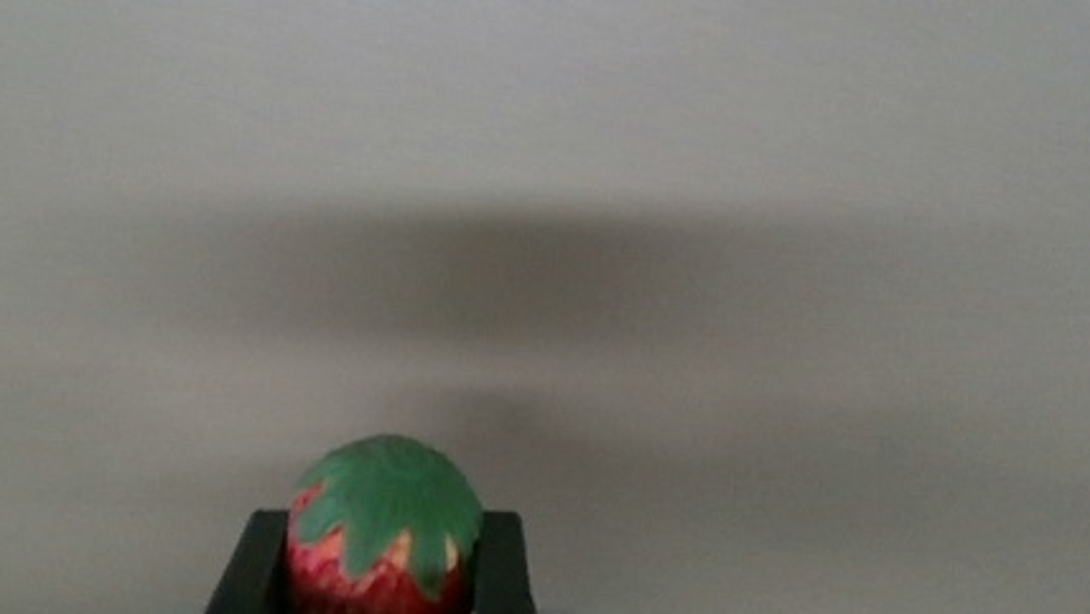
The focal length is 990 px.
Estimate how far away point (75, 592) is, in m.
0.24
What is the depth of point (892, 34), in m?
0.21
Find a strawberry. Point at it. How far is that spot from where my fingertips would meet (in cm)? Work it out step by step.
Where the fingertips would meet: at (381, 570), depth ≈ 16.4 cm
Strawberry: at (380, 515), depth ≈ 13.8 cm
Ahead = object depth − fingertip depth = 13.8 − 16.4 = -2.6 cm
Right of the fingertips ≈ 0.2 cm
Down from the fingertips ≈ -1.8 cm
Distance = √(ahead² + right² + down²) = √((-2.6)² + 0.2² + (-1.8)²) = 3.2 cm
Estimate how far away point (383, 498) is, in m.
0.14
